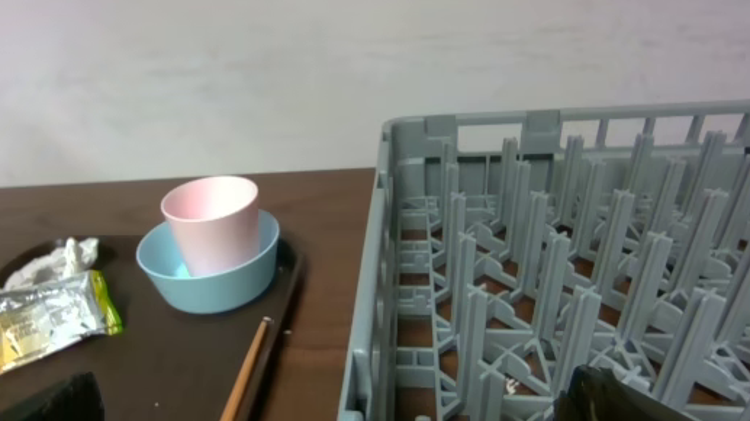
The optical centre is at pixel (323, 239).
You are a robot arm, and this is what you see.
<question>Estimate the camera-relative 3D coordinates of the pink cup. Units: m. Axes: x forward, y left, z up.</question>
<answer>(0.340, 0.075, 0.014)</answer>
